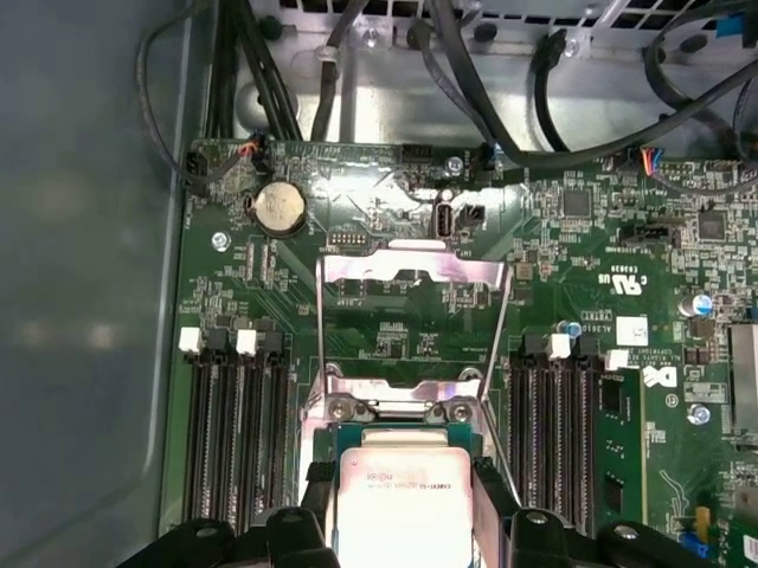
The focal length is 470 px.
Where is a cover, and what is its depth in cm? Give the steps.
Pixel: (409, 257)
Edge pixels: (323, 264), (502, 271)
Apparent span = √((502 - 323)² + (271 - 264)²) = 179 px
True span ≈ 5.6 cm
Depth = focal length × true span / apparent span = 470 × 5.6 / 179 = 14.7 cm
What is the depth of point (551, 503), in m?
0.178
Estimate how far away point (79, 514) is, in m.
0.132
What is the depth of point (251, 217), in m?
0.188
